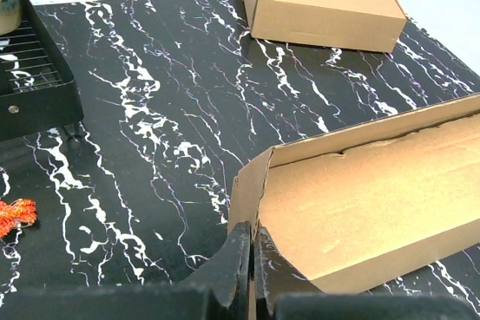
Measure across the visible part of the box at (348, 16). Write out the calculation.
True size ≈ 26.3 cm
Edges: (246, 16), (404, 16)
Apparent size = 404 - 246 = 158 px
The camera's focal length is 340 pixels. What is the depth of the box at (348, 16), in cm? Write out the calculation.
Distance from the camera = focal length × true size / apparent size = 340 × 26.3 / 158 = 56.6 cm
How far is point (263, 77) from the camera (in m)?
0.497
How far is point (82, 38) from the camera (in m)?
0.464
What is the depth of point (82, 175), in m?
0.352
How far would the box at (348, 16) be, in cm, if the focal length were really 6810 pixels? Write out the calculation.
Distance from the camera = focal length × true size / apparent size = 6810 × 26.3 / 158 = 1133.6 cm
